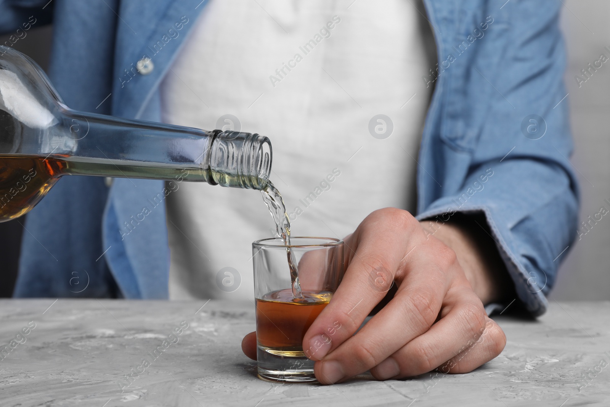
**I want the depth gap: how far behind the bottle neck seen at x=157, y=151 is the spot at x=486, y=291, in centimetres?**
Approx. 16.2 centimeters

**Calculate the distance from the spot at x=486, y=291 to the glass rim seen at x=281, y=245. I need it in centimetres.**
Approx. 20.9 centimeters

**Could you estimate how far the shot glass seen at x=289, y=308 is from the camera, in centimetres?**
Approx. 41.1 centimeters

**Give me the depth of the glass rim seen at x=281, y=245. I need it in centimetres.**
Approx. 41.7 centimeters

